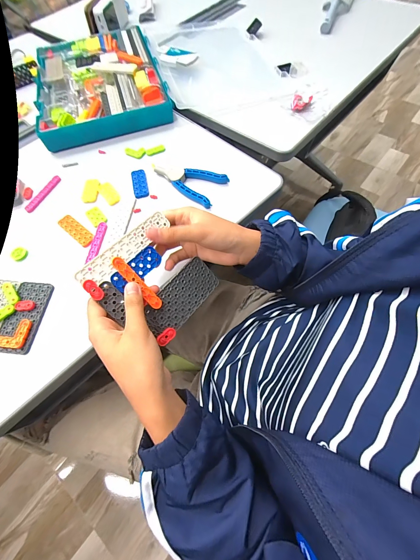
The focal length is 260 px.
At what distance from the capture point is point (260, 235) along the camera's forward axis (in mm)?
320

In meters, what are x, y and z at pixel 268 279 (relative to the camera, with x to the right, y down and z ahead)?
(0.078, -0.001, 0.345)

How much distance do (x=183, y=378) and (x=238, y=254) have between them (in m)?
0.283

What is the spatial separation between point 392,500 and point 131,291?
0.814ft

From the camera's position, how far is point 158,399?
0.233 m

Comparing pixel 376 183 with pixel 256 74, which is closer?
pixel 256 74

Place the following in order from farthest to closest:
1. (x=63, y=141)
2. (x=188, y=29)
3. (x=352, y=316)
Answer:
1. (x=188, y=29)
2. (x=63, y=141)
3. (x=352, y=316)

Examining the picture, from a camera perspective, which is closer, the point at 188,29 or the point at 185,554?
the point at 185,554

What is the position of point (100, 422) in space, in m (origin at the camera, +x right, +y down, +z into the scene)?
(-0.170, 0.221, 0.399)

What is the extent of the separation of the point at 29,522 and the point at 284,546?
36.62 inches

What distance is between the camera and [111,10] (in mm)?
686

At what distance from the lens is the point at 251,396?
0.319 metres

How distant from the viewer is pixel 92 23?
0.666 metres

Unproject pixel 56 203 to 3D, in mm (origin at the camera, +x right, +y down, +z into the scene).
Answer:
(-263, -131, 440)

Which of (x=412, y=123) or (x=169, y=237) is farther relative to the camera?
(x=412, y=123)

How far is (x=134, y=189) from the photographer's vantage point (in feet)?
1.456

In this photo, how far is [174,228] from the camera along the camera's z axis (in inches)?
11.50

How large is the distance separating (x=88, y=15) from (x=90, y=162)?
19.28 inches

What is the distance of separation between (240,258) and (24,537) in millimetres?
1019

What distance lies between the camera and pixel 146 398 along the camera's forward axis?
0.755 ft

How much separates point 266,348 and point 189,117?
0.483 m

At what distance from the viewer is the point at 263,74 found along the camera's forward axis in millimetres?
754

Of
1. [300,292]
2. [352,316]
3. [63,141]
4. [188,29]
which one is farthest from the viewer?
[188,29]
